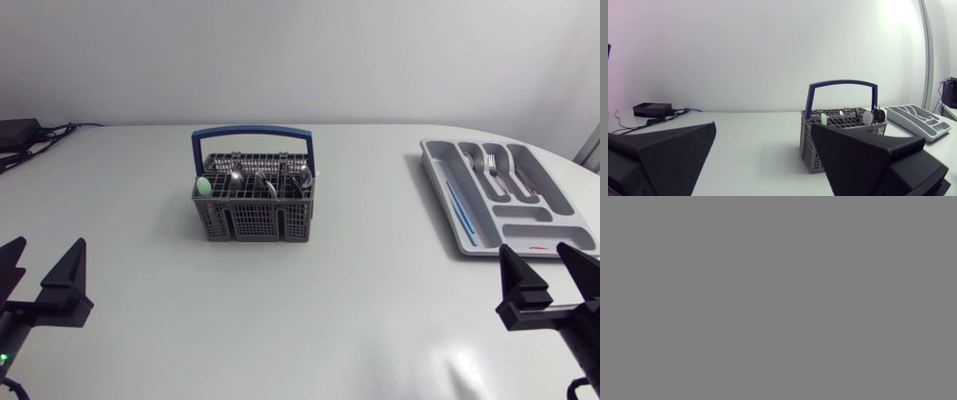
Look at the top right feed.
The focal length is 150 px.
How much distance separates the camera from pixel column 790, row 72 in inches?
30.9 in, roughly.
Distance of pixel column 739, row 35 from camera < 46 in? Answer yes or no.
yes
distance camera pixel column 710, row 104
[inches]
I'd say 30.2 in.
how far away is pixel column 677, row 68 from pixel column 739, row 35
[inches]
Somewhere around 15.8 in.
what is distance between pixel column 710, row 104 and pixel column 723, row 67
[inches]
Roughly 8.7 in.
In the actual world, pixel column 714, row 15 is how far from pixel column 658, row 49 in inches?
Best guess: 16.3 in.
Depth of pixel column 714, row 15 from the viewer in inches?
26.0 in from the camera.
